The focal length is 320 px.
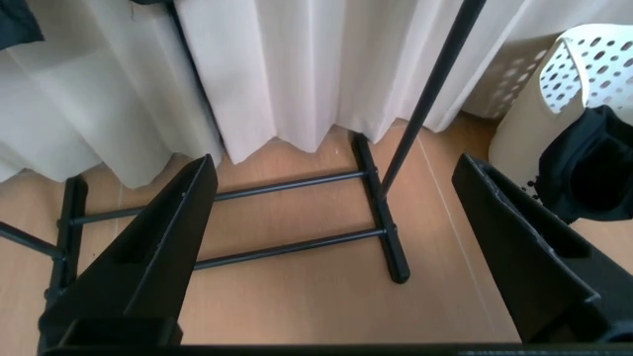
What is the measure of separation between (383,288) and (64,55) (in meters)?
0.76

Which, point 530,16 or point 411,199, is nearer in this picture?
point 530,16

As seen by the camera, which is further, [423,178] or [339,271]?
[423,178]

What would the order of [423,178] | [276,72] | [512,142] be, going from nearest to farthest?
[276,72] < [512,142] < [423,178]

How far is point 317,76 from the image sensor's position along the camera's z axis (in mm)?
642

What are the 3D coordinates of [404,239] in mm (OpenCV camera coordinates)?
(221, 151, 799)

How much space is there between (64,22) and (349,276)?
2.333 ft

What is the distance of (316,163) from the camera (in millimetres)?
893

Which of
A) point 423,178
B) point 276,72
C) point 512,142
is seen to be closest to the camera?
point 276,72

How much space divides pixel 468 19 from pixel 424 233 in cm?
55.2

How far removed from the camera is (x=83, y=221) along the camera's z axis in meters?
0.78

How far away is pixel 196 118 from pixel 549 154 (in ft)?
2.27

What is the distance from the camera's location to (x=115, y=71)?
60.1 centimetres

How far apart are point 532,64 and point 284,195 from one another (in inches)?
26.62

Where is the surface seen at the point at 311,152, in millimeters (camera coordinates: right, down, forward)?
(-9, -70, 875)

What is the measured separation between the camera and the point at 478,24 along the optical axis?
0.64 m

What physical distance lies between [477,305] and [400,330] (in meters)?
0.19

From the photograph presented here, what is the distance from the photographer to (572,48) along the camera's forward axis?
556mm

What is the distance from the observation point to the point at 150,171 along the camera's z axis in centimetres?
80.9

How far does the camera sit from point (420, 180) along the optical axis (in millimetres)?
883

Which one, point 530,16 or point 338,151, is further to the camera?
point 338,151

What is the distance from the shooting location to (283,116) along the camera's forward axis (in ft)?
2.58

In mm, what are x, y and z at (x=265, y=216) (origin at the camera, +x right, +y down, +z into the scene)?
(-123, 94, 815)
